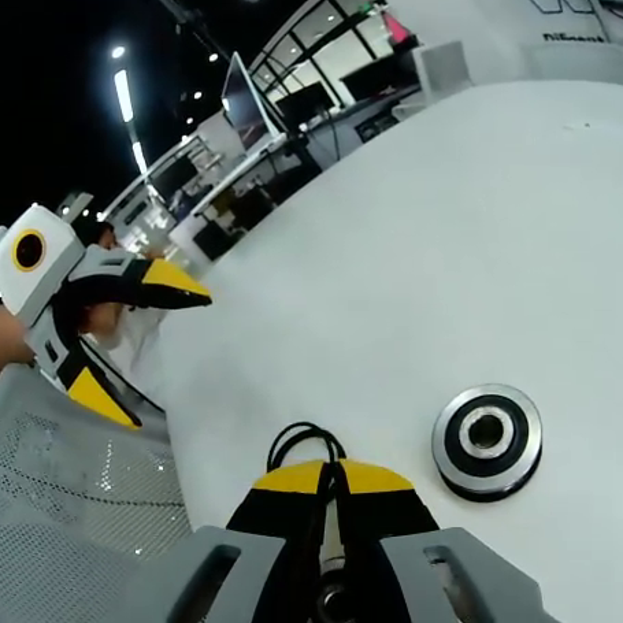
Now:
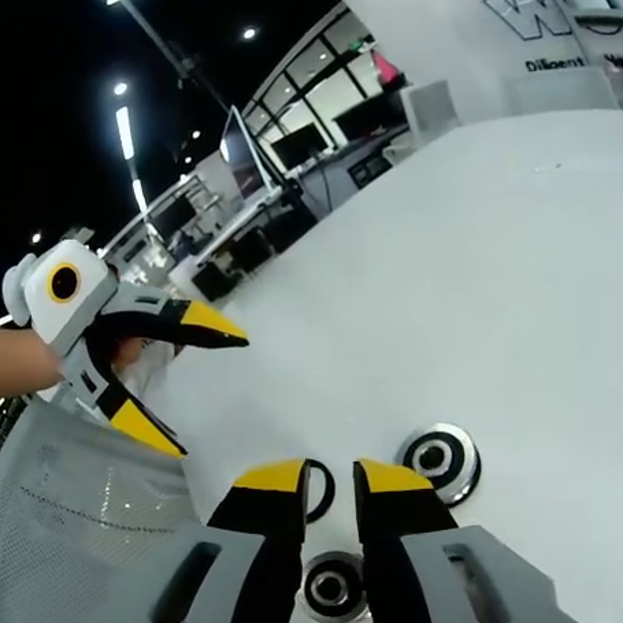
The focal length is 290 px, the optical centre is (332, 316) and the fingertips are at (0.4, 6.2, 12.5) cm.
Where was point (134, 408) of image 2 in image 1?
[91, 377]
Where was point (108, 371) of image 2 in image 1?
[73, 339]
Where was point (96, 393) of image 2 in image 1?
[57, 363]
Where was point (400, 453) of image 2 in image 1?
[440, 424]
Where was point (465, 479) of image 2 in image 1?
[527, 462]
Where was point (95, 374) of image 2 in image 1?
[58, 343]
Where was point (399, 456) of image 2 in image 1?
[438, 428]
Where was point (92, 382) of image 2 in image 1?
[54, 352]
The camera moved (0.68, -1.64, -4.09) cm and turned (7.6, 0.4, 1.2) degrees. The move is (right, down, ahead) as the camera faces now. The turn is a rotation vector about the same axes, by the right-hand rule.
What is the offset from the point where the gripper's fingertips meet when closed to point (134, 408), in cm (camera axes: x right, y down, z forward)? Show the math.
Match in image 1: (91, 377)
Lens distortion: too large to triangulate
Estimated depth ≈ 13.1 cm
Right of the camera ≈ -11.2 cm
Down from the camera ≈ 5.2 cm
From the fingertips = (right, down, depth) − fingertips = (-11.2, 5.2, 13.1) − (0.4, 6.2, 12.5) = (-11.6, -1.0, 0.6) cm
Between the fingers? no
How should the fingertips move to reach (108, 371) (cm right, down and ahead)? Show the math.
Match in image 1: (73, 339)
Lens distortion: too large to triangulate
Estimated depth ≈ 15.4 cm
Right of the camera ≈ -15.4 cm
Down from the camera ≈ 3.8 cm
From the fingertips = (right, down, depth) − fingertips = (-15.4, 3.8, 15.4) − (0.4, 6.2, 12.5) = (-15.8, -2.4, 2.9) cm
Between the fingers? no
